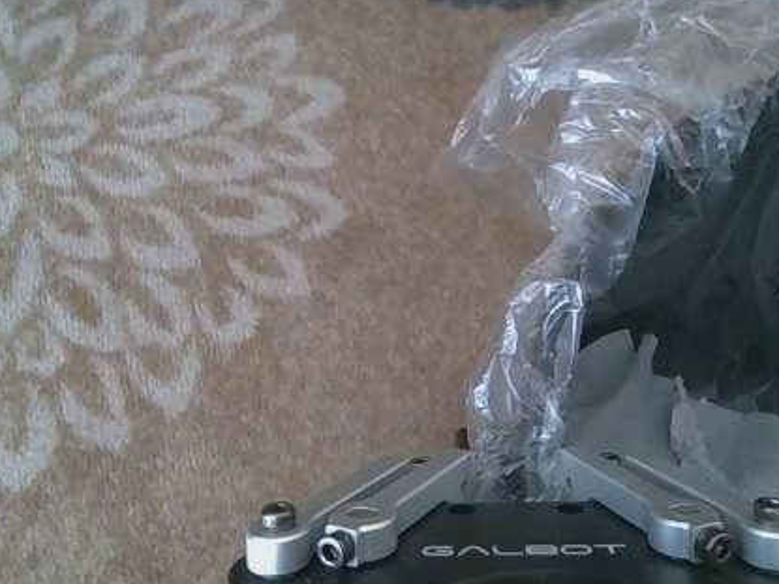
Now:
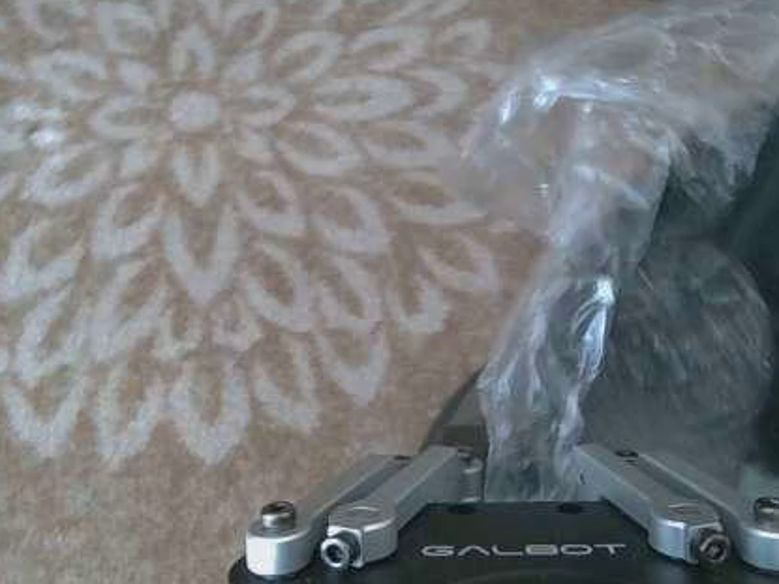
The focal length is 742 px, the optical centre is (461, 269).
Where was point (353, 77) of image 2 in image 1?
[158, 98]
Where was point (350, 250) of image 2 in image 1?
[158, 267]
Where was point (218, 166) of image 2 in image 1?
[18, 195]
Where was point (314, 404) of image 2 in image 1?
[124, 421]
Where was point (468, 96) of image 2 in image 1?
[276, 109]
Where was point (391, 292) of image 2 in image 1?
[201, 304]
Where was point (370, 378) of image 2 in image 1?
[182, 390]
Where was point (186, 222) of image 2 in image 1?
out of view
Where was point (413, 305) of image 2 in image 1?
[224, 315]
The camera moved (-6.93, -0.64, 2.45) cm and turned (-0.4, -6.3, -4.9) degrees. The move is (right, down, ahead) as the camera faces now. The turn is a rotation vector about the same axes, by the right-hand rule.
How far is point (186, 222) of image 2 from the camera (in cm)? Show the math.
Same point in image 1: out of view, so can't triangulate
Depth by eye: about 44.7 cm
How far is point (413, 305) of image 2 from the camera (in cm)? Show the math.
Same point in image 1: (224, 315)
Lens distortion: small
With the camera's turn undone = (224, 315) rotated by (0.4, 6.3, 4.9) degrees = (308, 292)
Shift in x = 308 - 413 = -105 px
Pixels from centre = 308 - 461 = -153 px
Depth = (focal length * move right - pixels from centre * move ahead) / shift = (742 * (-6.93) - (-153) * 2.45) / (-105) = (-5142.06 - (-374.85)) / (-105) = -4767.21 / (-105) = 45.4 cm
